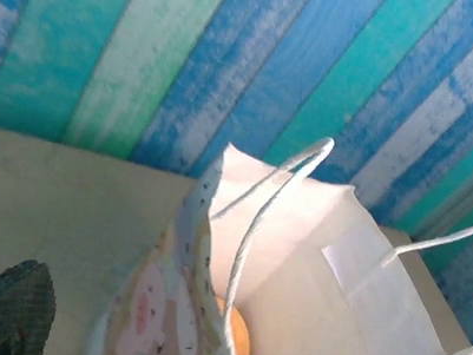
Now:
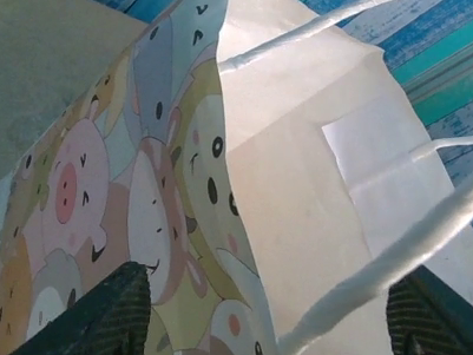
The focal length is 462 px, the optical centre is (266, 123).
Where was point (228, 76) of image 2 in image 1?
[241, 217]
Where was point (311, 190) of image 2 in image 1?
[319, 295]
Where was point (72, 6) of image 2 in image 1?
[145, 178]
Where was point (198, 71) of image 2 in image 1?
[200, 224]
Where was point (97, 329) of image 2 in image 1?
on the gripper
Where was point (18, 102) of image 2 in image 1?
[108, 257]
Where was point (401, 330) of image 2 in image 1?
on the gripper
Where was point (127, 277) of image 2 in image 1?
on the gripper
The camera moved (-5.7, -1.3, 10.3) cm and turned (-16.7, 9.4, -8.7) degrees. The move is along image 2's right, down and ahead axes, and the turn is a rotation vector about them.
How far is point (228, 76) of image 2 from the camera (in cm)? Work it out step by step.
Same point in image 1: (241, 217)
Lens distortion: small
Without the rotation = (241, 217) rotated by (16.7, -9.4, 8.7) degrees = (160, 71)
Parallax in x = 160 − 228 = -68 px
Pixels from centre = 160 − 266 = -106 px
Depth = (focal length × move right − pixels from centre × move ahead) / parallax = (462 × (-5.7) − (-106) × 10.3) / (-68) = (-2633.4 − (-1091.8)) / (-68) = -1541.6 / (-68) = 22.7 cm
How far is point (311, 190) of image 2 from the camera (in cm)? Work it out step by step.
Same point in image 1: (319, 295)
Lens distortion: small
Without the rotation = (319, 295) rotated by (16.7, -9.4, 8.7) degrees = (227, 153)
Parallax in x = 227 − 311 = -84 px
Pixels from centre = 227 − 266 = -39 px
Depth = (focal length × move right − pixels from centre × move ahead) / parallax = (462 × (-5.7) − (-39) × 10.3) / (-84) = (-2633.4 − (-401.7)) / (-84) = -2231.7 / (-84) = 26.6 cm
